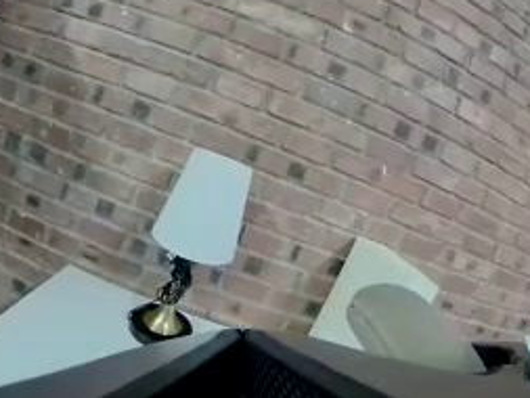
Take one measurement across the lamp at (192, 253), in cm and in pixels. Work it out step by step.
Real size ≈ 12.7 cm
Opposite edges: (151, 232), (216, 265)
Size in pixels = √((216 - 151)² + (265 - 232)²) = 73 px
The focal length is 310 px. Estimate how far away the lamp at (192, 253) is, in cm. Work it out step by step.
Depth = focal length · real size / size in pixels = 310 · 12.7 / 73 = 53.9 cm
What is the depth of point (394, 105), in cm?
68.3
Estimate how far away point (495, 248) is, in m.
0.741
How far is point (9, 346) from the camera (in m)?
0.390
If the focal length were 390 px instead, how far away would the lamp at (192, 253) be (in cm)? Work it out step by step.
Depth = focal length · real size / size in pixels = 390 · 12.7 / 73 = 67.8 cm
